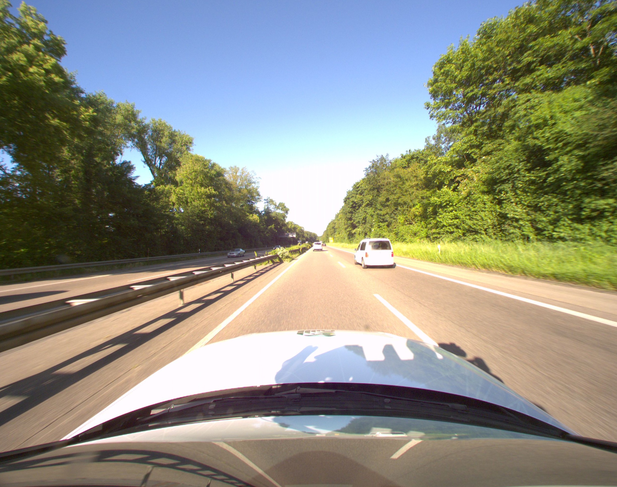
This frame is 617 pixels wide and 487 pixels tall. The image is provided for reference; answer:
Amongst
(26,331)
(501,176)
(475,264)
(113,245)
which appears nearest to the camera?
(26,331)

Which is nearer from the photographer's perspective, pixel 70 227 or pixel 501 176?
pixel 501 176

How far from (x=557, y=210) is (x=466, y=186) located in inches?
372

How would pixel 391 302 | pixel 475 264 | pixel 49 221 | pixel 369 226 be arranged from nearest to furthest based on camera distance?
pixel 391 302 < pixel 475 264 < pixel 49 221 < pixel 369 226

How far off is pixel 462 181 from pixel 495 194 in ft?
14.3

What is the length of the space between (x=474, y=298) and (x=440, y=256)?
1063 centimetres

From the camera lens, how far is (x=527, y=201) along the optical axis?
13658mm

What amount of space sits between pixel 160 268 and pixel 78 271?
4807 millimetres

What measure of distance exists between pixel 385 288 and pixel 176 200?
121 feet

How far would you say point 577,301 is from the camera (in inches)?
223

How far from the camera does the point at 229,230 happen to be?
49.6m

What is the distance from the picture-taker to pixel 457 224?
67.2ft

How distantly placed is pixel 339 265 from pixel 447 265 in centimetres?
655

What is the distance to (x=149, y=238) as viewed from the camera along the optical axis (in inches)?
996

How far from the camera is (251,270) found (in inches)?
596

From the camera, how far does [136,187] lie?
20.5 m

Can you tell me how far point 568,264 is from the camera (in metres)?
7.97

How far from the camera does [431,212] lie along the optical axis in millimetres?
23726

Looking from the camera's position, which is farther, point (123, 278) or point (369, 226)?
point (369, 226)

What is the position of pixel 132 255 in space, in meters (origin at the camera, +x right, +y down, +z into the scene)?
(-17.82, 1.30, 22.80)

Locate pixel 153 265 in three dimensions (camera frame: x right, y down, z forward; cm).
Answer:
(-1495, 220, 2171)

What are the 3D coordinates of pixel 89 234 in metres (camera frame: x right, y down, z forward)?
(-18.14, -0.63, 18.79)
